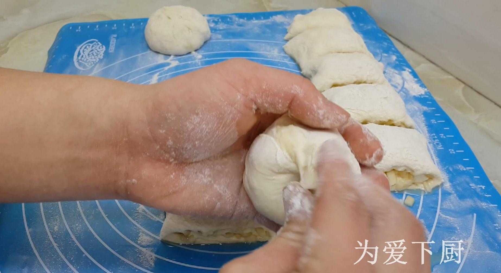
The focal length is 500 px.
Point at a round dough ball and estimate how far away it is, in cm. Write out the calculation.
Location: (286, 163)
Endpoints: (248, 195), (327, 130)
Apparent size = √((327 − 248)² + (195 − 130)²) = 102 px
Actual size ≈ 5.5 cm
Distance = focal length × actual size ÷ apparent size = 500 × 5.5 ÷ 102 = 27.0 cm
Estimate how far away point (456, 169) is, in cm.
35.3
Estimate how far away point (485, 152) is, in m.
0.39
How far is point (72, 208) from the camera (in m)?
0.33
